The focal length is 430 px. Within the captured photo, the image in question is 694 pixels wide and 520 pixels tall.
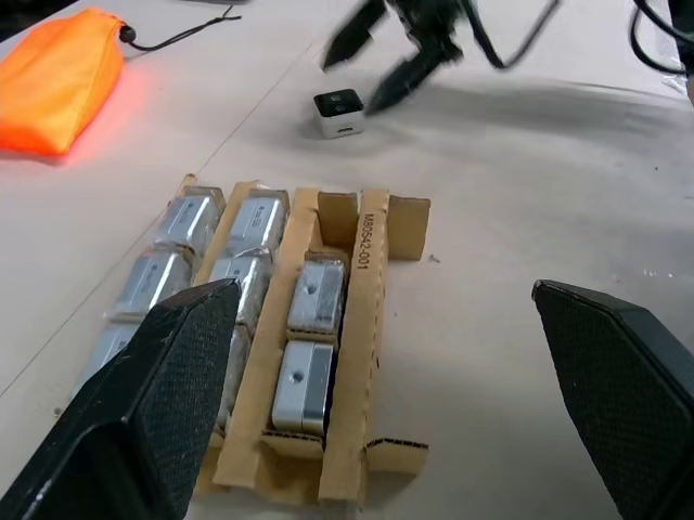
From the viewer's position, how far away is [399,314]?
0.839 feet

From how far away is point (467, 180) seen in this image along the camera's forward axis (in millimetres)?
327

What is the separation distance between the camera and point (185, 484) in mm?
69

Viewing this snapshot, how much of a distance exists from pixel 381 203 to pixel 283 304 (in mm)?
90

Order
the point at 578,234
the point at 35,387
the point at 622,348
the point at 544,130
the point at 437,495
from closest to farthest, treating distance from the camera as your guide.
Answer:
1. the point at 622,348
2. the point at 437,495
3. the point at 35,387
4. the point at 578,234
5. the point at 544,130

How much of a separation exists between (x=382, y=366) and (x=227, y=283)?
157mm

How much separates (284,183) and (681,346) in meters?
0.30

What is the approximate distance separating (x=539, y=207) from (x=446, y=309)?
0.376 ft

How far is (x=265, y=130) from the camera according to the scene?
0.39 metres

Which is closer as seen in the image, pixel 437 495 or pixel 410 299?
pixel 437 495

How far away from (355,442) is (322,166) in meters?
0.23

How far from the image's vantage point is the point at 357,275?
0.761ft

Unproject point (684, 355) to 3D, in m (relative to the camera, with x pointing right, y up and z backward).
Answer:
(0.051, -0.014, -0.064)

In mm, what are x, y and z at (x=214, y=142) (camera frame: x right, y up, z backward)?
(-117, 106, -378)

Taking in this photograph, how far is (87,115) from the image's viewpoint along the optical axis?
38.7 centimetres

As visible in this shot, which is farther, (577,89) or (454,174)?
(577,89)

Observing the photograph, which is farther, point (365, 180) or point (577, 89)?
point (577, 89)

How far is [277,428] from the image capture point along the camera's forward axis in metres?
0.18

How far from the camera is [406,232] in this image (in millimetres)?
269

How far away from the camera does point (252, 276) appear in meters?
0.22

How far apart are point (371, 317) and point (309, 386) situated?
50mm

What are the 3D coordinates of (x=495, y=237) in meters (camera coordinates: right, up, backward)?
(0.100, 0.016, -0.290)

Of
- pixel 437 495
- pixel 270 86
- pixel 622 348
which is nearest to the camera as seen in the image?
pixel 622 348
